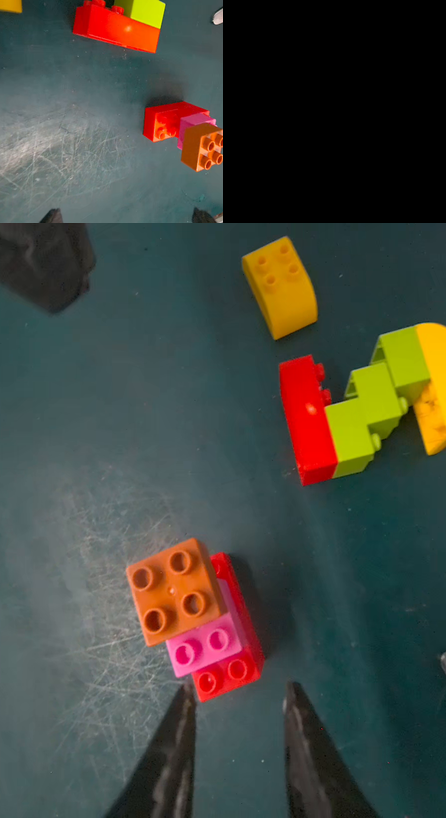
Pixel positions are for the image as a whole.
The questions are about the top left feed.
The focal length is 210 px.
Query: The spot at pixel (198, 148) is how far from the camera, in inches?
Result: Roughly 6.9 in.
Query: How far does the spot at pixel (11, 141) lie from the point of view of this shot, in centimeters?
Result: It's roughly 17.2 cm from the lens.
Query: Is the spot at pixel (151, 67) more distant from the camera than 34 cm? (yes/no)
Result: no
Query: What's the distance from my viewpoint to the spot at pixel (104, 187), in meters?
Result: 0.233 m, roughly.
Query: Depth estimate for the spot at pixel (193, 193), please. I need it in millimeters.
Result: It's roughly 335 mm from the lens.
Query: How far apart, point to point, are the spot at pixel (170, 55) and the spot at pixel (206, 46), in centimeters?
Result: I'd say 6.2 cm.
